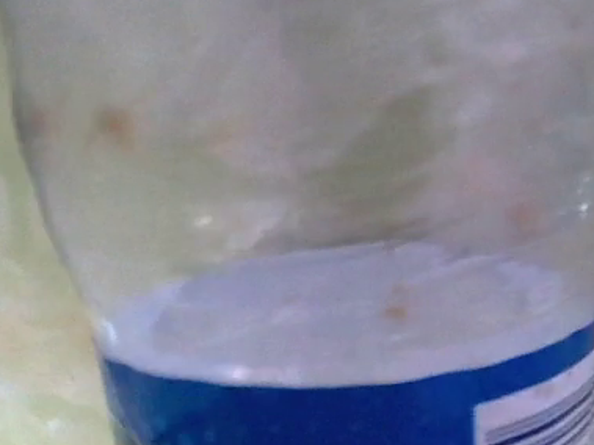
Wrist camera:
Depth reading at point (16, 182), in m? 0.120 metres
Depth reading at point (325, 130), in m? 0.101 metres
Depth reading at point (436, 185), in m? 0.097 metres
Depth reading at point (497, 155), in m? 0.095 metres
Depth reading at point (22, 411), in m? 0.129 metres
